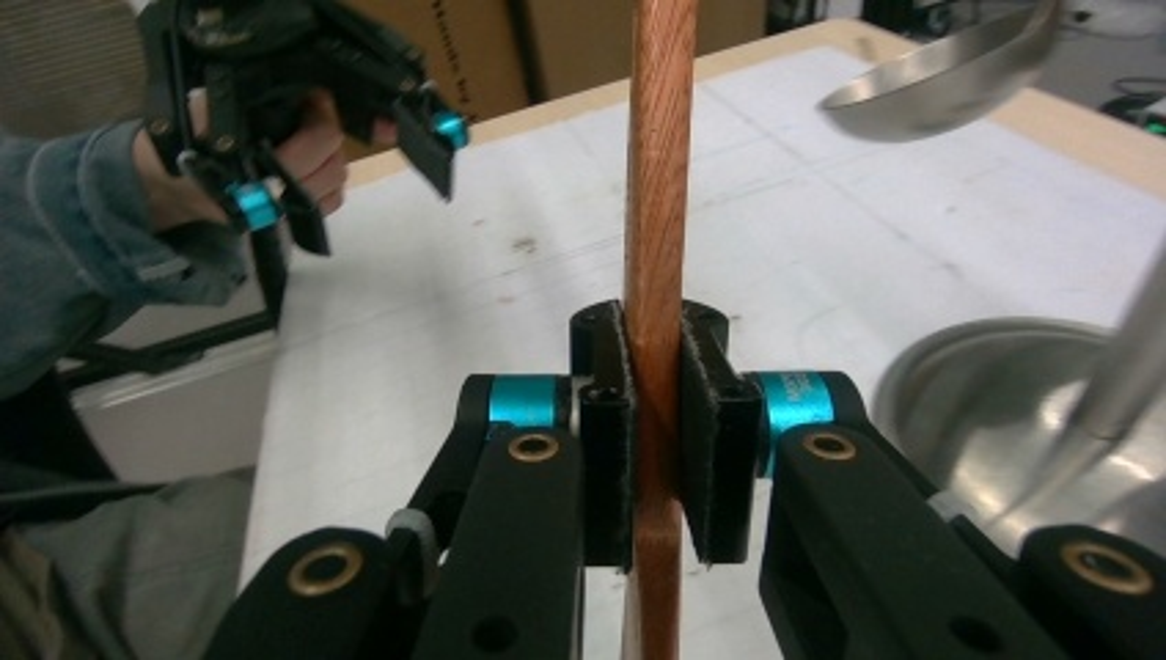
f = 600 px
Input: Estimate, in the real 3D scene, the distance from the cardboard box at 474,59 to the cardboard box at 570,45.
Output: 29.5 cm
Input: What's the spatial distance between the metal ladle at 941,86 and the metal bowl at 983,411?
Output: 14.4 cm
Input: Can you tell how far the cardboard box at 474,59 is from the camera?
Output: 157.4 cm
